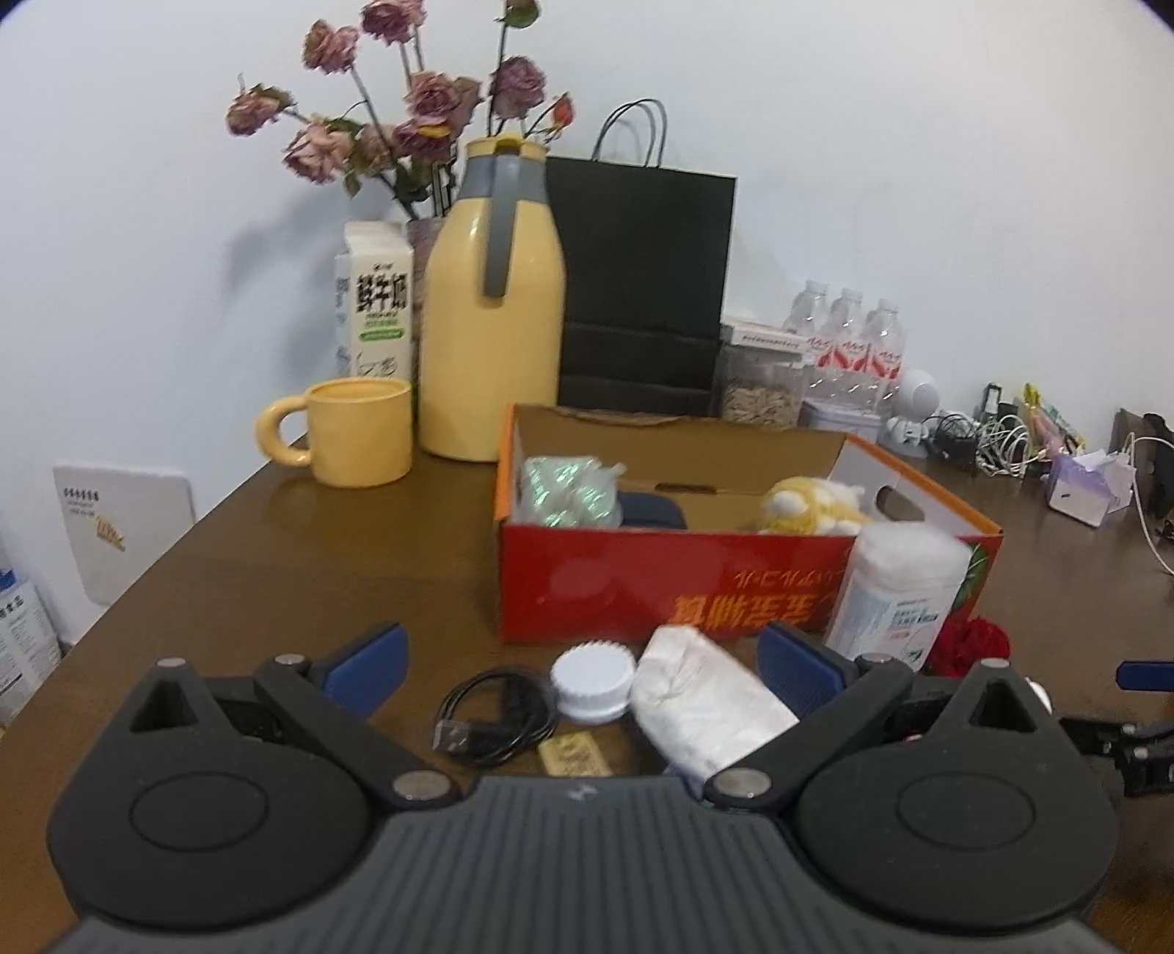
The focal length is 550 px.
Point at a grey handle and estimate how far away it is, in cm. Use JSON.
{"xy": [507, 166], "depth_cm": 38.9}
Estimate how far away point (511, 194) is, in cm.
39.4
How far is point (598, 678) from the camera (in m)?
0.234
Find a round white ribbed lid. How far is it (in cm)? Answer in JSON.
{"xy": [593, 674], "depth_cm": 23.6}
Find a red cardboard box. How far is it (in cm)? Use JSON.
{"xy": [723, 577], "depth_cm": 26.6}
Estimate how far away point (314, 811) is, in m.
0.049
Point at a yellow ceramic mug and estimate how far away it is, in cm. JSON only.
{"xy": [356, 419], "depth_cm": 41.3}
